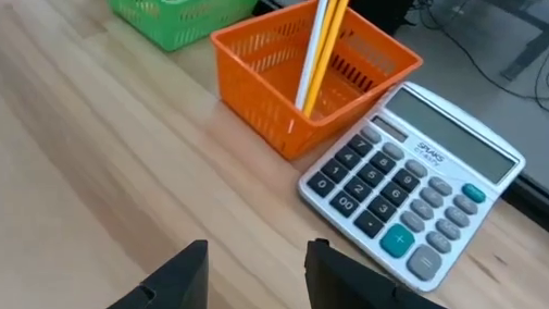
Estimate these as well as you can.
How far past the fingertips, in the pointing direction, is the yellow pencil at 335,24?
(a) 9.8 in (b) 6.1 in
a
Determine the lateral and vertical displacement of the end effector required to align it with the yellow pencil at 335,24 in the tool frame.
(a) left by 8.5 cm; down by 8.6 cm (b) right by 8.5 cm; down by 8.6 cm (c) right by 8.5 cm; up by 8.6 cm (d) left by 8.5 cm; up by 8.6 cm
c
